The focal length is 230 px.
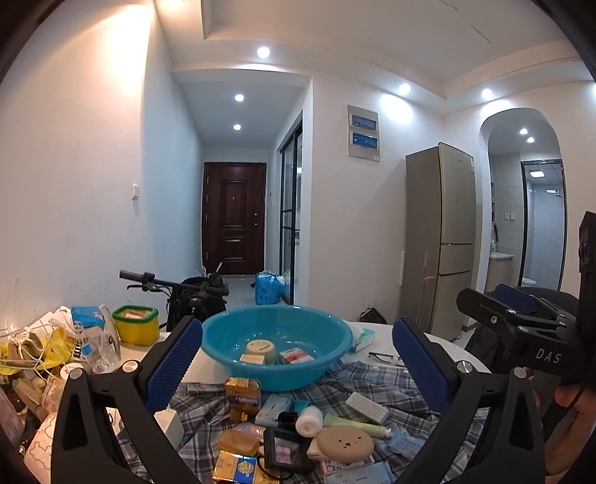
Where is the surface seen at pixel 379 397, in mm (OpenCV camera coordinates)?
(161, 289, 364)

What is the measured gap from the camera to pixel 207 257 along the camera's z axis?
13.462 feet

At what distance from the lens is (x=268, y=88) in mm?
1890

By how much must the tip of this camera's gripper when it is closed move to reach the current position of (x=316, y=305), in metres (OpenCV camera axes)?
(0.153, 0.415, 1.731)

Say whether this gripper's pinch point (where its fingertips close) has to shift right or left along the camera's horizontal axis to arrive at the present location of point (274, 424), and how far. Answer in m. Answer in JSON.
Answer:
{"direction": "left", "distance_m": 0.037}

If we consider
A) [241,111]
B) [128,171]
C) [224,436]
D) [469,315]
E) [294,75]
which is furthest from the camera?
[241,111]

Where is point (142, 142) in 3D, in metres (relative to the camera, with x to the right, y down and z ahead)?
(-1.054, -0.742, 1.164)

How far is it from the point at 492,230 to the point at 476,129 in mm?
1126

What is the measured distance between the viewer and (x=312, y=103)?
163.5cm

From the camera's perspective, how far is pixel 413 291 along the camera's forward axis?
1852 millimetres

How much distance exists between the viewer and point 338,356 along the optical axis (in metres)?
0.382

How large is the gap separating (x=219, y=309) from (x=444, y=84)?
297.2 centimetres

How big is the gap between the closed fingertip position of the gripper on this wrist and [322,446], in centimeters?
24.0

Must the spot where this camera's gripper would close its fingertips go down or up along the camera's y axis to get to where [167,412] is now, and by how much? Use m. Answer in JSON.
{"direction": "down", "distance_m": 0.200}

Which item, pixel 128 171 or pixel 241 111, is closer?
pixel 128 171

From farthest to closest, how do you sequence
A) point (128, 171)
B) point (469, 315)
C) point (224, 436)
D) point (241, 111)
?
1. point (241, 111)
2. point (128, 171)
3. point (224, 436)
4. point (469, 315)

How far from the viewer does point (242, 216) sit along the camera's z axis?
418.9cm

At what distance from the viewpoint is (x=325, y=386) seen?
1.311 ft

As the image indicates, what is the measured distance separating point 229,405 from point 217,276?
291.8cm

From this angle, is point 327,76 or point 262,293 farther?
point 262,293

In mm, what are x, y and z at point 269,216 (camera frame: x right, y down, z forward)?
(-504, -610, 3999)

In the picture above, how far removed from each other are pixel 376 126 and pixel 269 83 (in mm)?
1086

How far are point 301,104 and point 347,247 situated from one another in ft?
4.815

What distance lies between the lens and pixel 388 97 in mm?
1787

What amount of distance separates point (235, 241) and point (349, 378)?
4.025 meters

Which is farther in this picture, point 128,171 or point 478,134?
point 478,134

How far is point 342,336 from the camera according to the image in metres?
0.480
